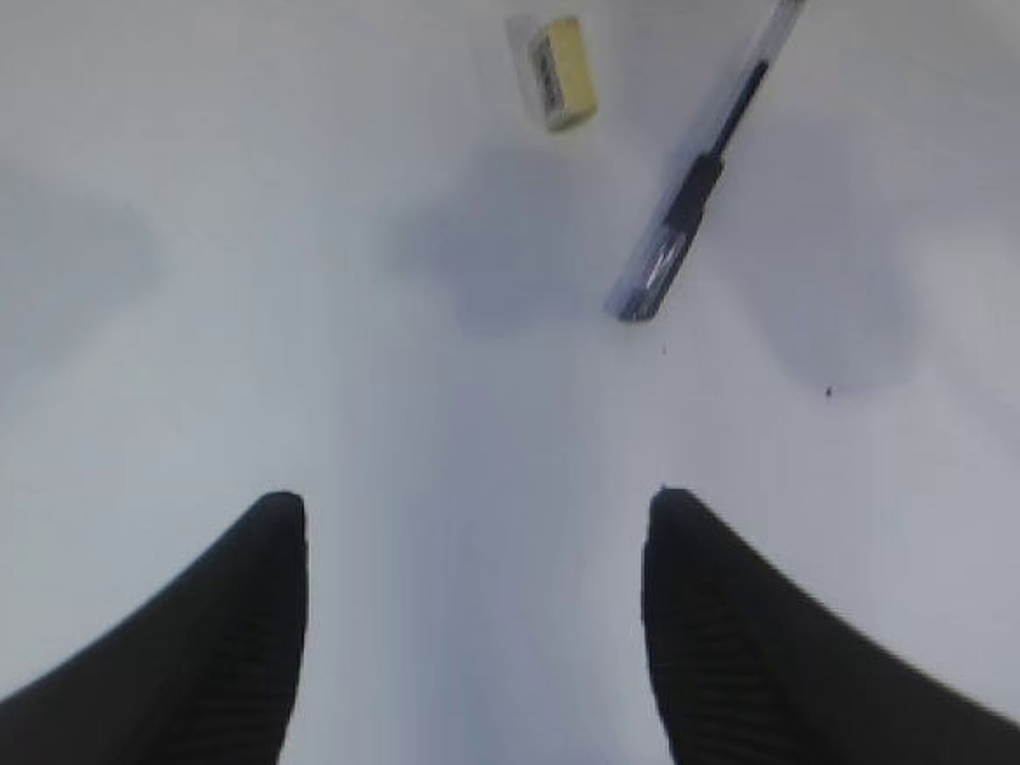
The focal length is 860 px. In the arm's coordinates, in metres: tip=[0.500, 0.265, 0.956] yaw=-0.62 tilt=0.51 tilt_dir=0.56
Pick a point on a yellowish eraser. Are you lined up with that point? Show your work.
Yellowish eraser: pixel (559, 62)
Spot straight below the gripper: (359, 469)
Error right in the picture ≈ 0.062 m
Error up in the picture ≈ 0.139 m
Picture right, in the arm's axes = (cos(yaw), sin(yaw)) = (cos(-0.62), sin(-0.62)) = (0.814, -0.581)
Picture up, in the arm's axes = (-sin(yaw), cos(yaw)) = (0.581, 0.814)
Move = error right × picture right + error up × picture up = 0.062 × (0.814, -0.581) + 0.139 × (0.581, 0.814) = (0.131, 0.077) m
Target = tip + move = (0.500, 0.265) + (0.131, 0.077) = (0.631, 0.342) m
Distance to move = √(0.131² + 0.077²) = 0.152 m
Lined up (within 0.02 m)? 0.152 ≥ 0.02, so no
